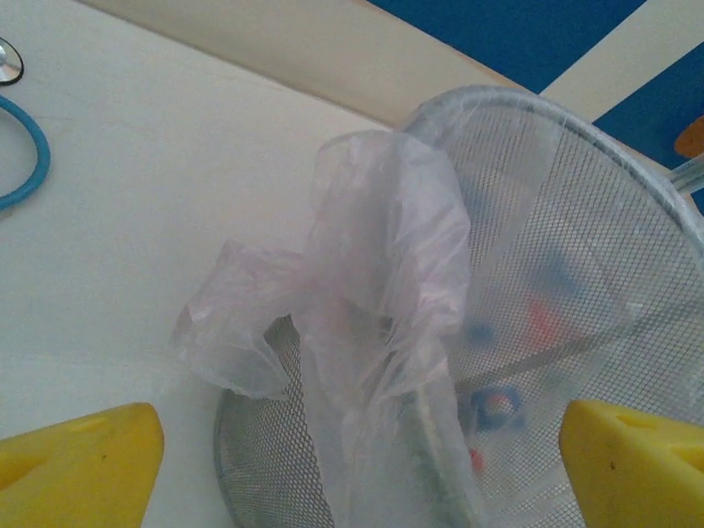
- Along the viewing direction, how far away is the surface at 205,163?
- About 17 in.
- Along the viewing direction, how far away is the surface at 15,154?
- About 14 in.
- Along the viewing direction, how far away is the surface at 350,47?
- About 21 in.
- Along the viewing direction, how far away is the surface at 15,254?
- About 13 in.
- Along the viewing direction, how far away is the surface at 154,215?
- About 15 in.
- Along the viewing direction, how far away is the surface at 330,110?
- About 23 in.
